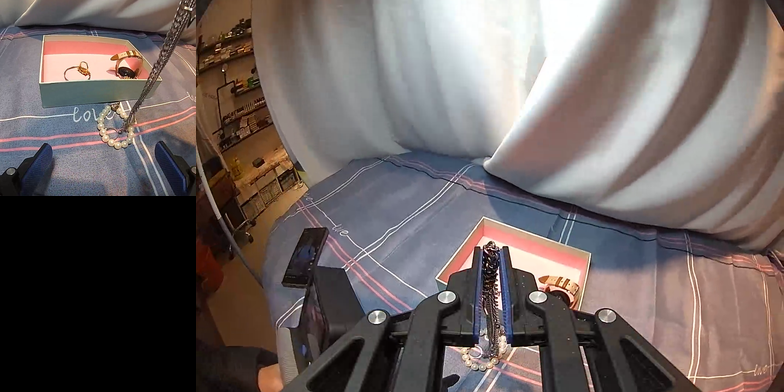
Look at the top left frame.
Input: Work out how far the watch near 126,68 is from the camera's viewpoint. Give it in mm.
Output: 287 millimeters
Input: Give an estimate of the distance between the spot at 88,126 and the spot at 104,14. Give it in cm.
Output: 30.9 centimeters
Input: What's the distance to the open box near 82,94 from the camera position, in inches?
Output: 7.4 inches
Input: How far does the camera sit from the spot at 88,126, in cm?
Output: 18.2 centimeters
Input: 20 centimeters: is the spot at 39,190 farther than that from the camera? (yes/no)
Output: No
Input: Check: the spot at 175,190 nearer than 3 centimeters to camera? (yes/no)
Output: No
